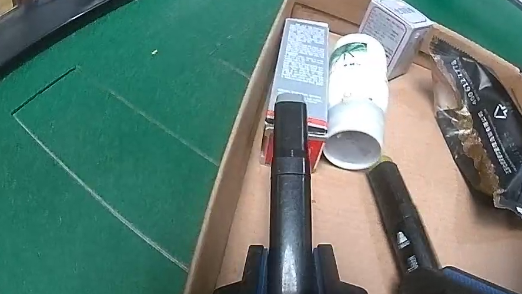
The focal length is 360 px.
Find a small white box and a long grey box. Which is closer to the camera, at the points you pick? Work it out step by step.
Small white box: pixel (396, 29), depth: about 20.6 cm
Long grey box: pixel (300, 73), depth: about 17.2 cm
Comparison: 17.2 < 20.6
Answer: long grey box
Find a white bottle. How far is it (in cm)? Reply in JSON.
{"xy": [358, 102], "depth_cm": 16.5}
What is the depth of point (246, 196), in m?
0.155
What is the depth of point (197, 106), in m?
0.182
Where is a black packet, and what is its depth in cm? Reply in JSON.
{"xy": [490, 126], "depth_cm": 19.0}
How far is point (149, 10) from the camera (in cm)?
22.1
